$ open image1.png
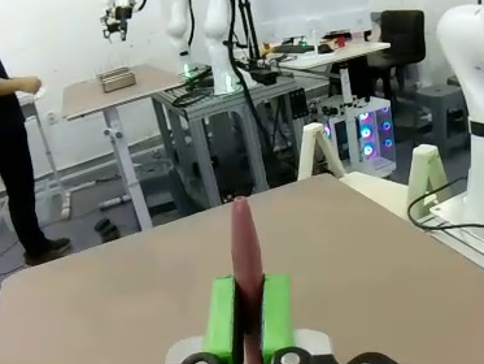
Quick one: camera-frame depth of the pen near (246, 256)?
approximately 0.14 metres
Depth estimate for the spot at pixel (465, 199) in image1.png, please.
approximately 0.84 metres
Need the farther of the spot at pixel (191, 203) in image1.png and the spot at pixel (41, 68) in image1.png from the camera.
the spot at pixel (41, 68) in image1.png
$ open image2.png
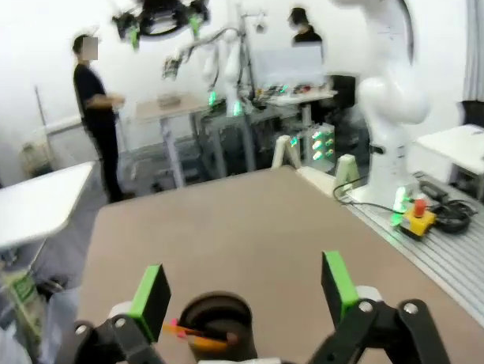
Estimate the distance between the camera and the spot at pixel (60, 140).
approximately 3.44 metres
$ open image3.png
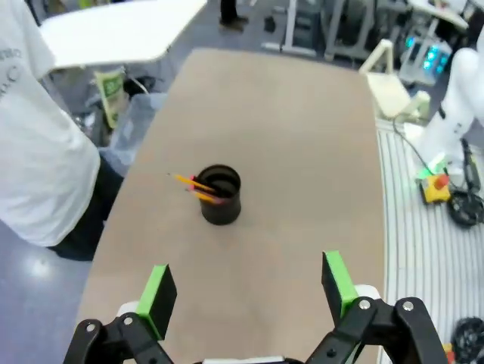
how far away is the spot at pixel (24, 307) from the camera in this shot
approximately 1.23 metres
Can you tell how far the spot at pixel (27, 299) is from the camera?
approximately 1.26 metres
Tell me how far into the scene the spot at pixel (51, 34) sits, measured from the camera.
approximately 1.08 metres
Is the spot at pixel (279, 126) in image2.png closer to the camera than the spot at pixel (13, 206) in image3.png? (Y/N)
N
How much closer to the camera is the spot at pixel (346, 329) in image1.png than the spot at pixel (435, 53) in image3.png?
1.73 metres
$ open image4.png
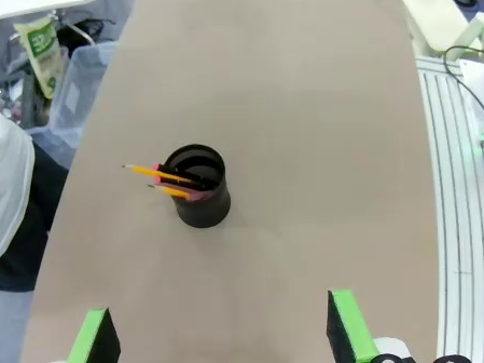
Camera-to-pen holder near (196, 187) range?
approximately 0.53 metres
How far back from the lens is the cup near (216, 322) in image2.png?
approximately 0.33 metres
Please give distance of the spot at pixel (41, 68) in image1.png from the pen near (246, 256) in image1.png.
approximately 4.00 metres
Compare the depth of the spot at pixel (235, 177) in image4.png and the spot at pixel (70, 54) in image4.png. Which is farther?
the spot at pixel (70, 54) in image4.png
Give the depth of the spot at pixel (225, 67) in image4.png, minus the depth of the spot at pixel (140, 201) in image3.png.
0.13 metres
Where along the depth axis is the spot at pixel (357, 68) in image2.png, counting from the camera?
approximately 3.45 metres
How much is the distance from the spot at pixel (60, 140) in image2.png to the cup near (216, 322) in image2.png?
approximately 4.08 metres
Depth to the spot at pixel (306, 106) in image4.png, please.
approximately 0.66 metres
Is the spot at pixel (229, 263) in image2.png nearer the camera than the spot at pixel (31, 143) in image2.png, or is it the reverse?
the spot at pixel (229, 263) in image2.png
